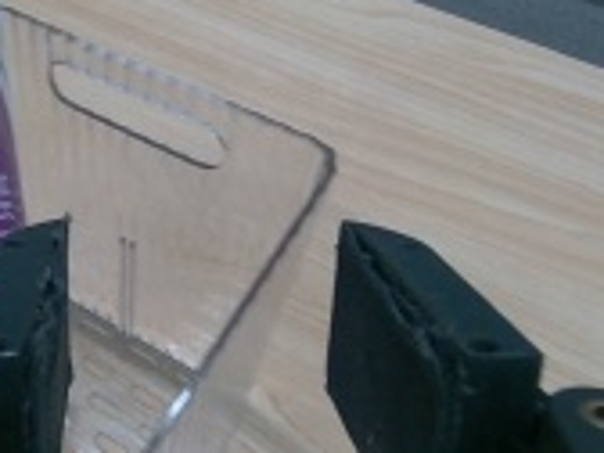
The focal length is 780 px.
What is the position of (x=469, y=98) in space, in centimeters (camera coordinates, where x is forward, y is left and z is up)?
(37.9, -7.3, 5.8)

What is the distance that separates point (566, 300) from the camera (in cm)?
31.3

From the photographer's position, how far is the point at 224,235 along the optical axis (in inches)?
8.33

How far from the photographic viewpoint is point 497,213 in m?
0.335

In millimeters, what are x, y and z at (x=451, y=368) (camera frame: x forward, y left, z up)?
(76, -13, -13)

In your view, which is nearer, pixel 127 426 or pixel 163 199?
pixel 163 199

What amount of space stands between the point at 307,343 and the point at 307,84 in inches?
5.46

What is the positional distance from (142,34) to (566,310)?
0.224 meters

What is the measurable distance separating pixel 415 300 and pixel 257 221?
0.394 feet

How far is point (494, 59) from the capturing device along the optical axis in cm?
39.9

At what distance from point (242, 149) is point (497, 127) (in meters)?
0.206

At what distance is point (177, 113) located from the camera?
191 millimetres

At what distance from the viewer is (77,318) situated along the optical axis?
0.885 ft

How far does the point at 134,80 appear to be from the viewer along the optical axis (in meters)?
0.192

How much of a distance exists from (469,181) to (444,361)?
0.275 m

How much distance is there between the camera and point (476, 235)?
0.327 metres

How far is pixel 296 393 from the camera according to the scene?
0.269 meters

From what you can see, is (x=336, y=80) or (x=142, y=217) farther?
(x=336, y=80)

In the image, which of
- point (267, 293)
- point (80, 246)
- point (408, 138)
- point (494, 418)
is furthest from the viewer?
point (408, 138)

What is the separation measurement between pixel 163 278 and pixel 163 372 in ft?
0.139

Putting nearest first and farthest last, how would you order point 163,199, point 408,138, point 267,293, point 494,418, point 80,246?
point 494,418 < point 267,293 < point 163,199 < point 80,246 < point 408,138

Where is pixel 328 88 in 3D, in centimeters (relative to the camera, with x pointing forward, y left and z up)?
(37.0, -1.1, 6.3)

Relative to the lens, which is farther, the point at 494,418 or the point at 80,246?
the point at 80,246
